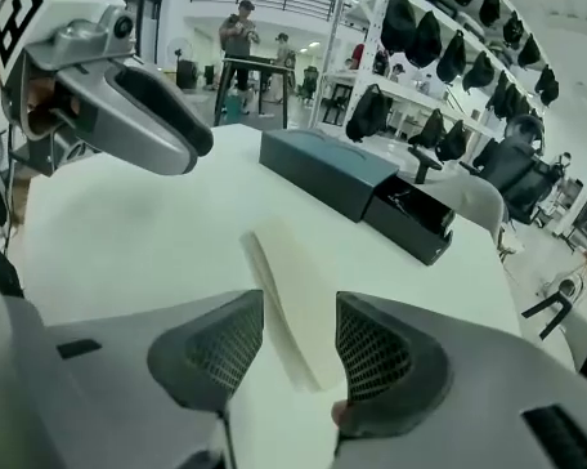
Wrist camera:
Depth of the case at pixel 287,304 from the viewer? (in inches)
The camera is 7.4 in from the case at pixel 287,304.
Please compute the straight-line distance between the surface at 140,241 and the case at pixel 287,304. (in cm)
Roughly 18.6 cm in a straight line.
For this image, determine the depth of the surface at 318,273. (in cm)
About 21.9 cm from the camera.
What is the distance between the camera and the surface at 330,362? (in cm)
Around 15.3 cm.
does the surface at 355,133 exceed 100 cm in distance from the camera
no
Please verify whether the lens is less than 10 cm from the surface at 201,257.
no
